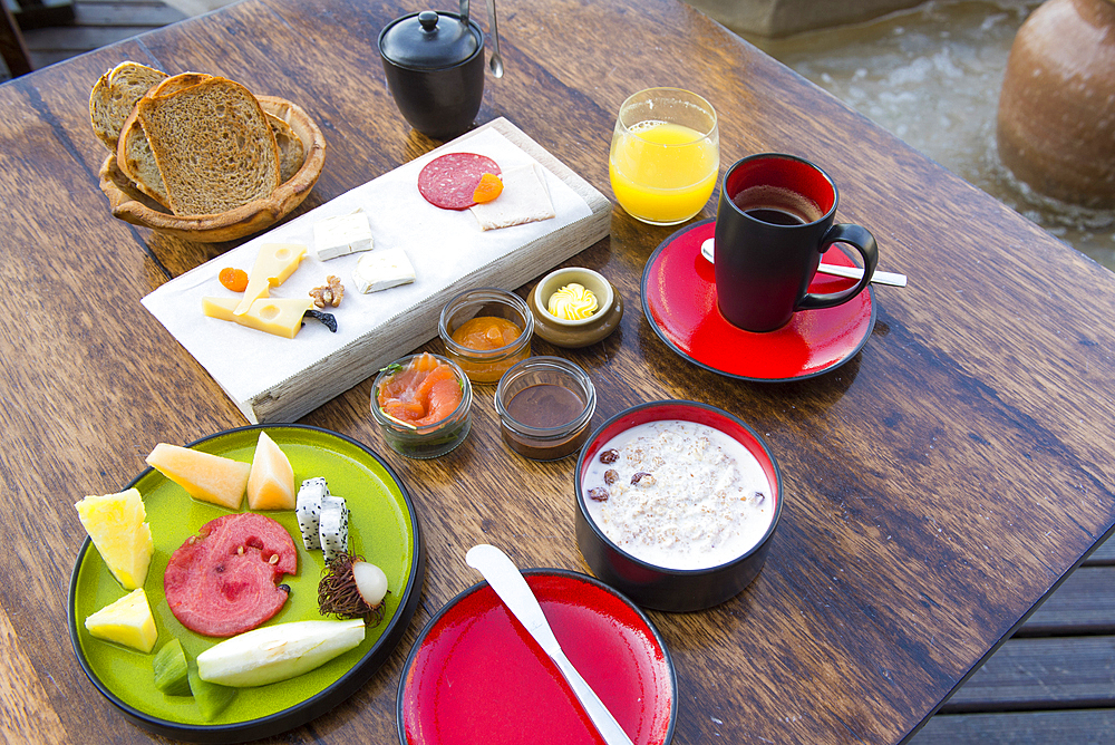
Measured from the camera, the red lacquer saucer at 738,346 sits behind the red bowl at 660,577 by 0.140 m.
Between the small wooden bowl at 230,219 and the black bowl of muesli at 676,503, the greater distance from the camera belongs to the small wooden bowl.
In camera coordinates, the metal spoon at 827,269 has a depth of 0.702 m.
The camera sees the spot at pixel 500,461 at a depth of 0.644 m.
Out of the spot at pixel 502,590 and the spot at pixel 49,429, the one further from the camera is the spot at pixel 49,429.
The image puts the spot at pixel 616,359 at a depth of 0.691 m.
